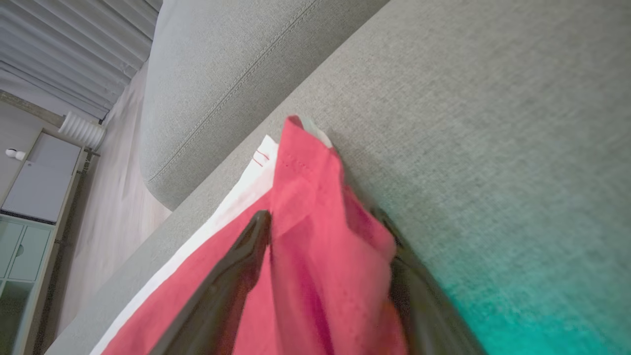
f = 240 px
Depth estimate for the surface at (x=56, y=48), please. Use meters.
2.443 m
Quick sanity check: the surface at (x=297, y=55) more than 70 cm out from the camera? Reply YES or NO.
NO
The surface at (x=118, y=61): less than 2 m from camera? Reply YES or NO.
NO
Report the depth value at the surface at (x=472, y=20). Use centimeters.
9.5 cm
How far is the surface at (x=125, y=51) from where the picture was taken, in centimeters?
271.3 cm
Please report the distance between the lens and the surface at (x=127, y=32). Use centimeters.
260.4 cm
